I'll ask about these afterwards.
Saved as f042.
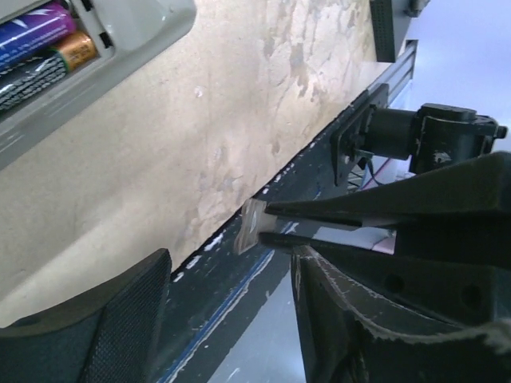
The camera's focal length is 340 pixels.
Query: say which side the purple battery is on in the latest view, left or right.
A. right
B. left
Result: B.
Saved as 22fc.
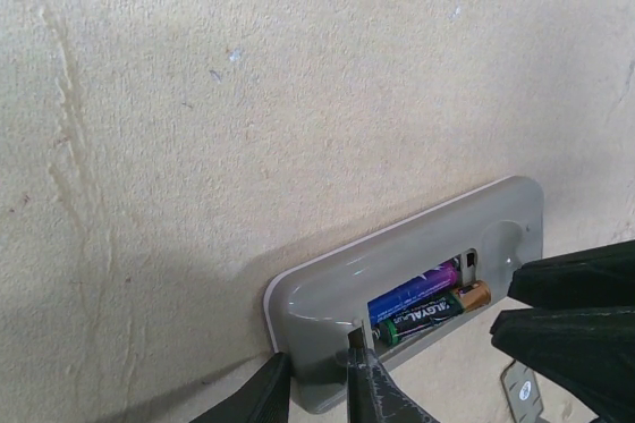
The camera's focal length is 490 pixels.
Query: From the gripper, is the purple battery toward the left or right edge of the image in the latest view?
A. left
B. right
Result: B.
